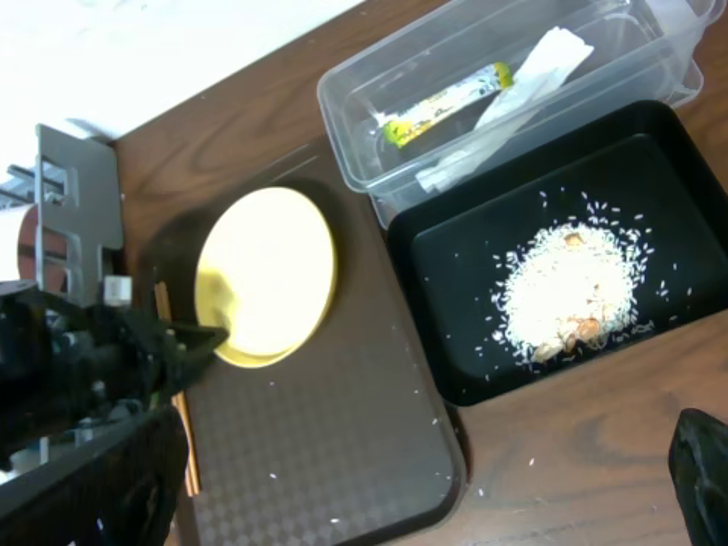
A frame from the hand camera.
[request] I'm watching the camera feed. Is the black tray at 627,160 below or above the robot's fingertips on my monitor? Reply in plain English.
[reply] The black tray at 627,160 appears above the robot's fingertips in the camera image.
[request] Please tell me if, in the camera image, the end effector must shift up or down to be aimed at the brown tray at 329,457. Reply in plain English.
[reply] To aim directly at the brown tray at 329,457, the end effector must shift, in its own camera frame, down.
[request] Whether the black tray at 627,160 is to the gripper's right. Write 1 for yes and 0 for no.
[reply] 1
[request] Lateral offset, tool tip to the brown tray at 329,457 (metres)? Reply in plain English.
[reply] Centering the tool tip on the brown tray at 329,457 calls for a sideways translation of 0.088 m to the left.
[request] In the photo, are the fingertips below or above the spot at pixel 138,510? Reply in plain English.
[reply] In the photo, the fingertips are above the spot at pixel 138,510.
